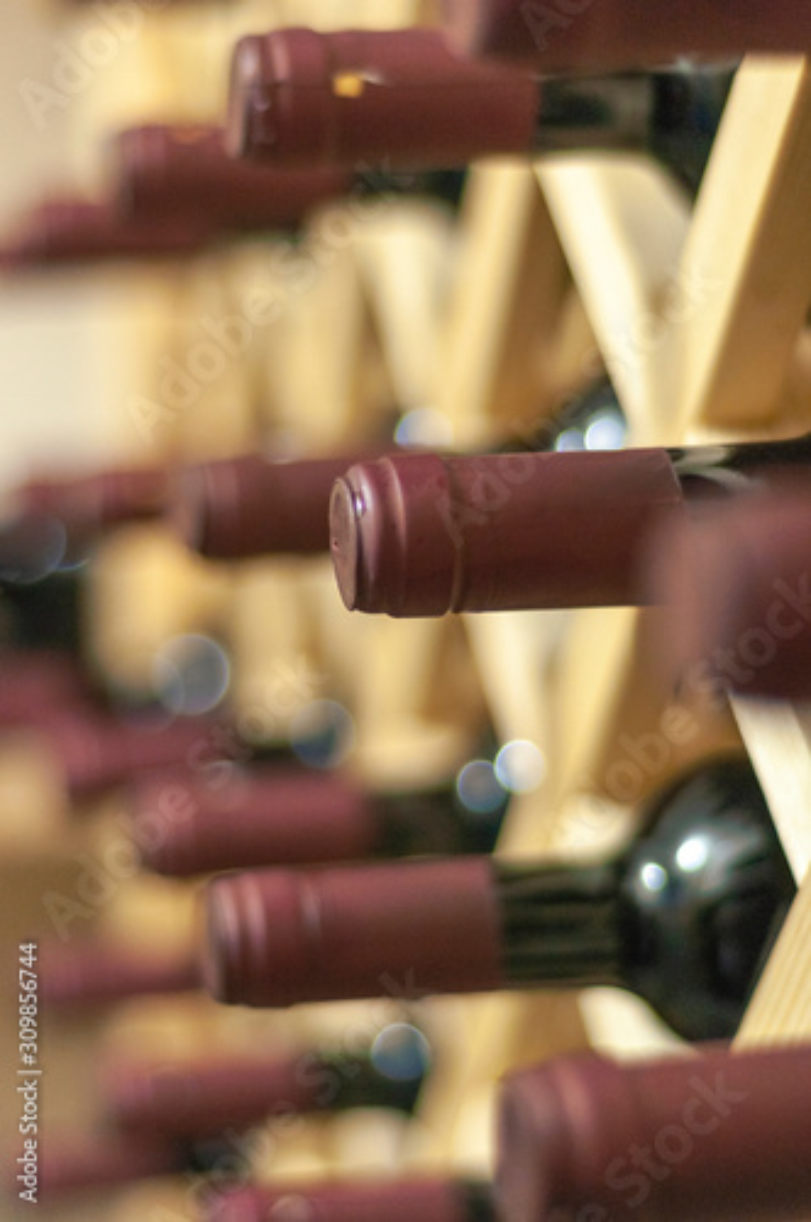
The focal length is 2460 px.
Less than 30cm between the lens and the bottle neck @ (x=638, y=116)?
no
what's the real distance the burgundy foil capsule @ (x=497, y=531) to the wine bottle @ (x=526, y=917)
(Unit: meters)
They're about 0.131m apart.
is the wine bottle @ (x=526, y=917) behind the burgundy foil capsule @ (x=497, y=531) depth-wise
yes
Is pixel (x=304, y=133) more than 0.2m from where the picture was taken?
yes
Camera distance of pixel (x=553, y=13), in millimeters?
The camera is 375mm from pixel (x=553, y=13).
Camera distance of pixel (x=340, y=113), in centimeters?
Close to 48.5cm.
